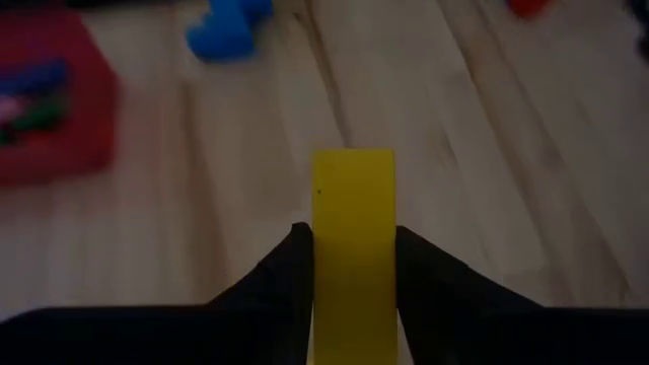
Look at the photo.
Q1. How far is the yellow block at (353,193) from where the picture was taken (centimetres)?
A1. 9.8

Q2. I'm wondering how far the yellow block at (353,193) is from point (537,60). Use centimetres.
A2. 33.1

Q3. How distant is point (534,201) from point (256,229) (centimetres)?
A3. 23.2

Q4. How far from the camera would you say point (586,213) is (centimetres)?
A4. 26.7

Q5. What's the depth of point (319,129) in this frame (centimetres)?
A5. 29.9

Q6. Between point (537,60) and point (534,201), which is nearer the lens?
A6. point (534,201)

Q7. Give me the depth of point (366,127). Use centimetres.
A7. 29.9

